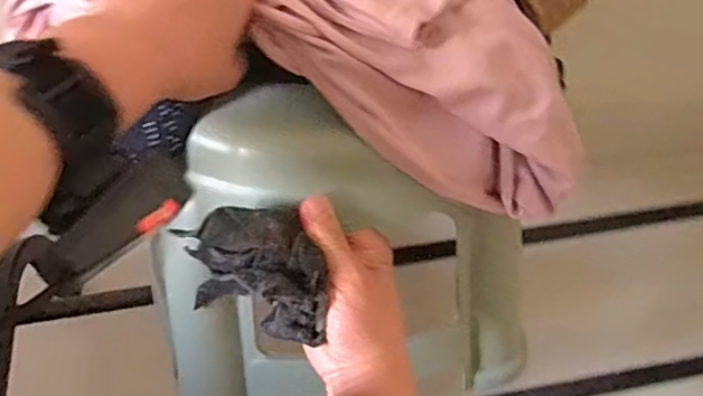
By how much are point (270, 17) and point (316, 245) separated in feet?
0.420

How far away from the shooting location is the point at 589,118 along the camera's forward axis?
87.0 cm

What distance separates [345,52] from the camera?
0.339 meters

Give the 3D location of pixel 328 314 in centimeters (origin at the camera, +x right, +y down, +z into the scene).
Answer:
(-1.3, 6.6, 35.1)

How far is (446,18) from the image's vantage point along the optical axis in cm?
34.4

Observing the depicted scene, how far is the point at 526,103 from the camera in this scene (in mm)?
357

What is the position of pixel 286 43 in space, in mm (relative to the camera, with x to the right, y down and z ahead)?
(-36, -85, 343)

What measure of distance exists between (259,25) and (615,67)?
0.681 metres

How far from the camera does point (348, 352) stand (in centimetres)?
35.2

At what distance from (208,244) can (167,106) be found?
83mm

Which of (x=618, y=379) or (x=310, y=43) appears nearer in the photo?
(x=310, y=43)

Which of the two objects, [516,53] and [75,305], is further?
[75,305]

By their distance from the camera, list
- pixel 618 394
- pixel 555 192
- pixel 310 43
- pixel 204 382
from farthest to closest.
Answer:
pixel 618 394
pixel 204 382
pixel 555 192
pixel 310 43

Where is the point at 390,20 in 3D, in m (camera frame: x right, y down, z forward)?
(0.020, -0.094, 0.329)

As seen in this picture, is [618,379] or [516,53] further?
[618,379]

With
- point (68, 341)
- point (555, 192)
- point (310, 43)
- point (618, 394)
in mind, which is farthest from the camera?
point (68, 341)

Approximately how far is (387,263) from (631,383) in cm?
27.3

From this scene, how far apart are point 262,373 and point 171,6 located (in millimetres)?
266

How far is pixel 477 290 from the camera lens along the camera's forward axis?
0.452 meters

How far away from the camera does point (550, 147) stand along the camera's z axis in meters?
0.386

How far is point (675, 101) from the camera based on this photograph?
2.694 ft

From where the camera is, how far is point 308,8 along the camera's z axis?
1.122 ft

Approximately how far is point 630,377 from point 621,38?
0.532 metres
